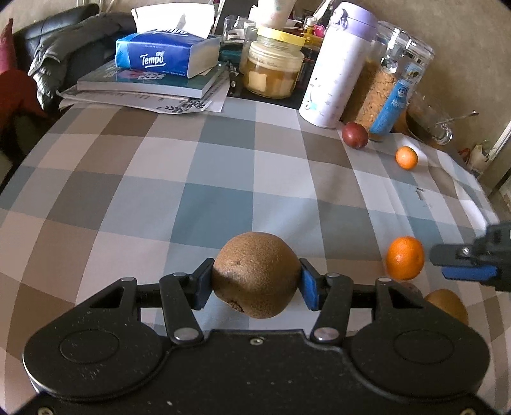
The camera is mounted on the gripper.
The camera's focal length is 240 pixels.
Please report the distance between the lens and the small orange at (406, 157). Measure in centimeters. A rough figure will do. Approx. 31 cm
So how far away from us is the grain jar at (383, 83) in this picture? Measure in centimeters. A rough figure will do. Approx. 28 cm
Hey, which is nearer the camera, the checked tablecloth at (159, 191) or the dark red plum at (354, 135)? The checked tablecloth
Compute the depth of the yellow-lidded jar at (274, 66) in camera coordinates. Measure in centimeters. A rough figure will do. Approx. 31 cm
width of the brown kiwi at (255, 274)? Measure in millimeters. Approx. 48 mm
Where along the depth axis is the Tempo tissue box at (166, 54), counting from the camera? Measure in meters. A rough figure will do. Approx. 0.29 m
